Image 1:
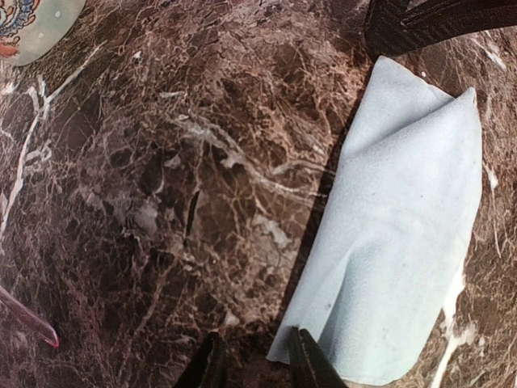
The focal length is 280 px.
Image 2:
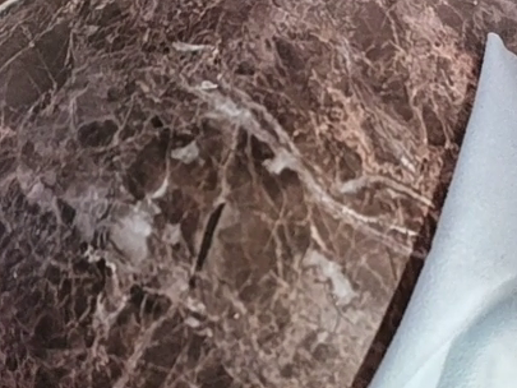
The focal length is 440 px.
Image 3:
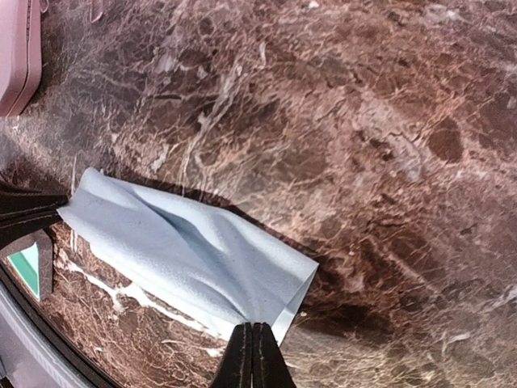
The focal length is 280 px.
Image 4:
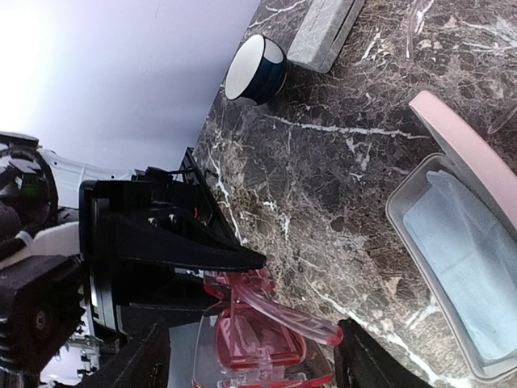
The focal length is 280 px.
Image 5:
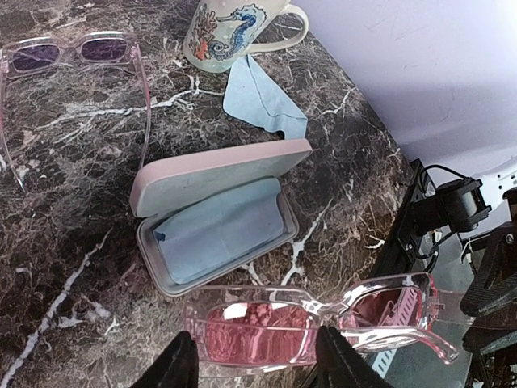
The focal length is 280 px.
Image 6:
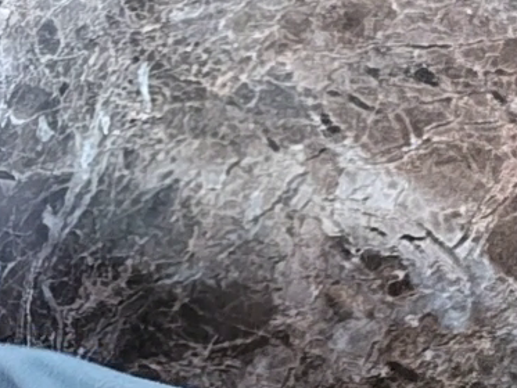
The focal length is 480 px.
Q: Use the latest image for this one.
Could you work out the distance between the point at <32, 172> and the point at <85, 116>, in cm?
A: 2.1cm.
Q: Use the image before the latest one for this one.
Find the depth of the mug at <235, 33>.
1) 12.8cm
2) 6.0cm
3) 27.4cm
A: 3)
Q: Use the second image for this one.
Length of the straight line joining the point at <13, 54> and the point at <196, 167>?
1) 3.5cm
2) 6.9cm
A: 2)
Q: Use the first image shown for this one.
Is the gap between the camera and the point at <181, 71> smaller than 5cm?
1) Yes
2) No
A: 2)
